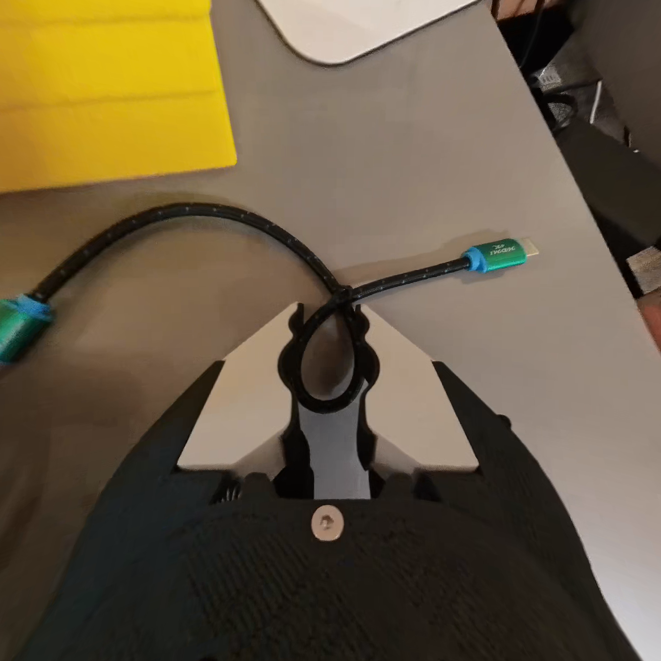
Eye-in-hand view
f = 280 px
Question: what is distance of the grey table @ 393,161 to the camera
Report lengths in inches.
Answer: 6.8 in.

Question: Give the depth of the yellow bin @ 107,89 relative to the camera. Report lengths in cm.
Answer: 10.1 cm.

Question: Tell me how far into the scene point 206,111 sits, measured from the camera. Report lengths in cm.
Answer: 11.9 cm.

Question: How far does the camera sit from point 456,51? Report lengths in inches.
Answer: 7.4 in.

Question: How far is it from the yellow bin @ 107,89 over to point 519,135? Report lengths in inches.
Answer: 9.0 in.

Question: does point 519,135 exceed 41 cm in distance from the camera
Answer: Nope.

